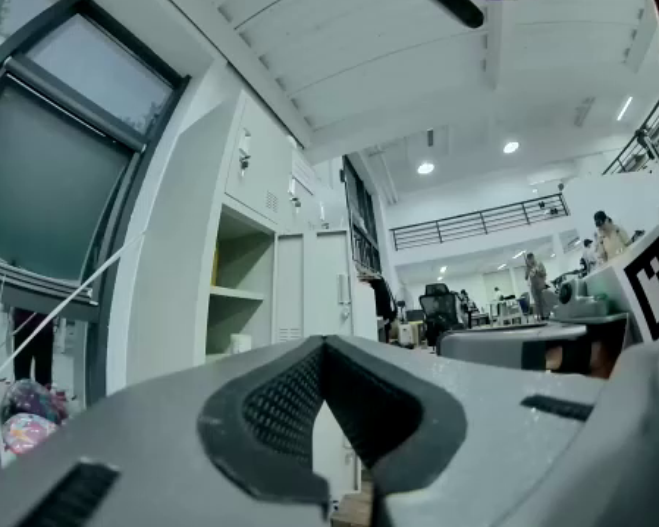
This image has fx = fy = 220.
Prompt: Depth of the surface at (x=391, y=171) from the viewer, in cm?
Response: The estimated depth of the surface at (x=391, y=171) from the camera is 544.5 centimeters.

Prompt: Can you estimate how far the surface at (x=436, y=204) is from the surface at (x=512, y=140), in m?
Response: The distance from the surface at (x=512, y=140) to the surface at (x=436, y=204) is 2.723 meters.

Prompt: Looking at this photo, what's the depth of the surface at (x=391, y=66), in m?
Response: The camera is separated from the surface at (x=391, y=66) by 1.393 meters.

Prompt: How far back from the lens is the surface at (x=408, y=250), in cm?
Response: The range from the camera to the surface at (x=408, y=250) is 601.6 centimeters.

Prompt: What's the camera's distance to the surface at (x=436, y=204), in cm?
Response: In this image, the depth of the surface at (x=436, y=204) is roughly 602.1 centimeters.

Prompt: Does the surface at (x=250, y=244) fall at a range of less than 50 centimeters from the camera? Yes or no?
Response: No.

